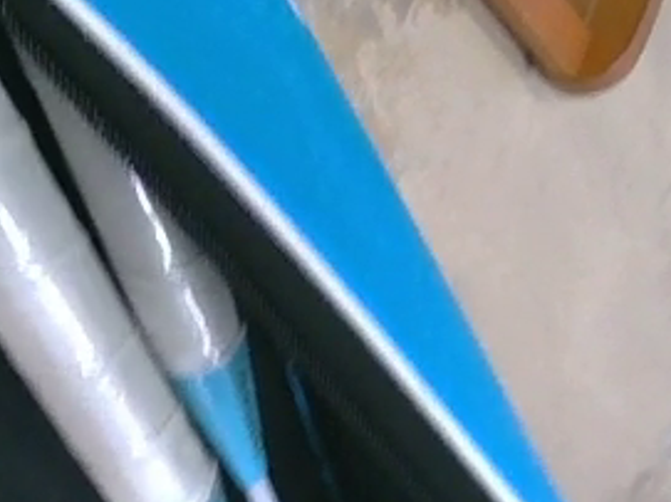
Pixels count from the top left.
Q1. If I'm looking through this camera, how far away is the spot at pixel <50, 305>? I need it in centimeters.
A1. 21.0cm

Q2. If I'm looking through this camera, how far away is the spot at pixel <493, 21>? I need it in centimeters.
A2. 43.1cm

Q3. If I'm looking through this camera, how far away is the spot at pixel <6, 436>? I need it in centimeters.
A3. 27.3cm

